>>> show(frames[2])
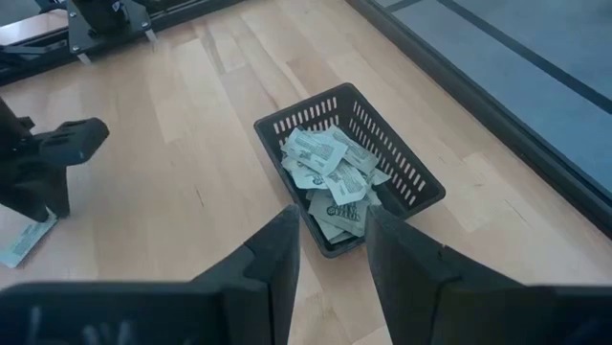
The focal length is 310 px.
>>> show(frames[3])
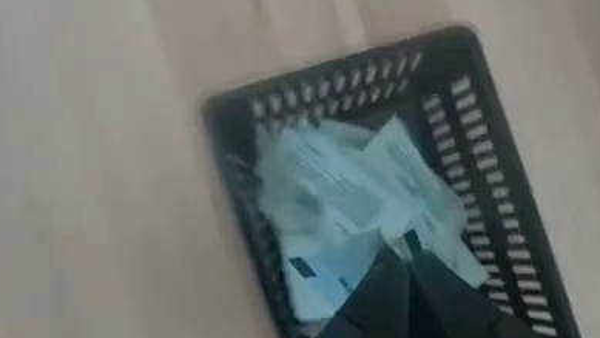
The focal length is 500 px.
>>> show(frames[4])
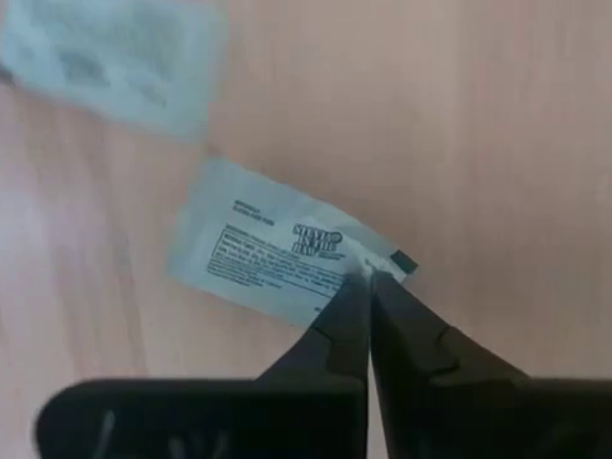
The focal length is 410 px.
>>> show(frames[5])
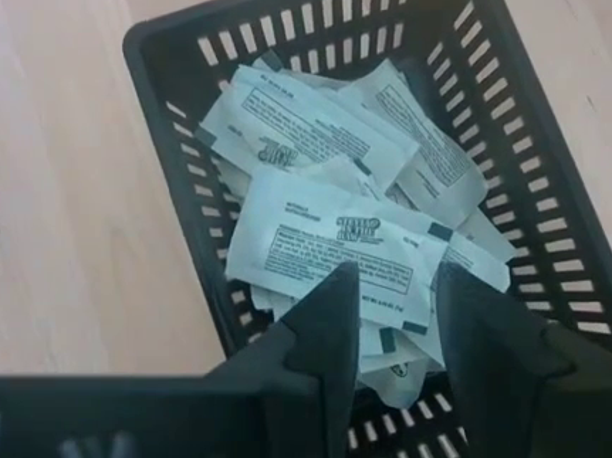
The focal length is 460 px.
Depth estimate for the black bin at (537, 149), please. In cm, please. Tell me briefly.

It's 13.8cm away.

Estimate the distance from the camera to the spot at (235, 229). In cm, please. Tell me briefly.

The spot at (235, 229) sits about 14.2cm away.

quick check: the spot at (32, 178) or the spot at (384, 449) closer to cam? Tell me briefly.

I'd say the spot at (384, 449).

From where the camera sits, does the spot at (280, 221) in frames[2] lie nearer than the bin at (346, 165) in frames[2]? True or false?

true

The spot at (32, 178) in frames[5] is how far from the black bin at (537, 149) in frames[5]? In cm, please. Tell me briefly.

It comes to 18.6cm.

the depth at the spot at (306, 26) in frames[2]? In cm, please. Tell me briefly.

47.7cm from the camera.

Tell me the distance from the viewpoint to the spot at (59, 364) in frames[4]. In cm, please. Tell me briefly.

The spot at (59, 364) in frames[4] sits about 12.8cm away.

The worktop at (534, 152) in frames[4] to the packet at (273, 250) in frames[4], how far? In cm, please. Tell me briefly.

I'd say 6.7cm.

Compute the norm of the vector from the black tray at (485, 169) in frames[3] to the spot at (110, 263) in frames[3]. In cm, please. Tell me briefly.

I'd say 16.9cm.

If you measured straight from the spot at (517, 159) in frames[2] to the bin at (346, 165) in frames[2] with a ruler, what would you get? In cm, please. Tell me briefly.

The distance is about 18.2cm.

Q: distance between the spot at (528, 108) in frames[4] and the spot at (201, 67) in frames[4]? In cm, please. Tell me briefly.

About 7.8cm, straight-line.

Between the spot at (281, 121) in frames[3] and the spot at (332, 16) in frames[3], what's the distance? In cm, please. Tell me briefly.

Looks like 6.5cm.

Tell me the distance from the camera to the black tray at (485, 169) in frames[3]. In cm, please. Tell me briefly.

About 21.2cm.

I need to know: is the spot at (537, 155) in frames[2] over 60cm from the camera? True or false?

false

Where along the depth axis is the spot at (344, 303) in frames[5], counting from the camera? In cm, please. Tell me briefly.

Its depth is about 8.4cm.

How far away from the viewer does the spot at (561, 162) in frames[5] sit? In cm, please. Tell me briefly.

That's 13.1cm.

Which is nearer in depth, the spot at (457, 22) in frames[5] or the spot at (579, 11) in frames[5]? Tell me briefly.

That would be the spot at (457, 22) in frames[5].

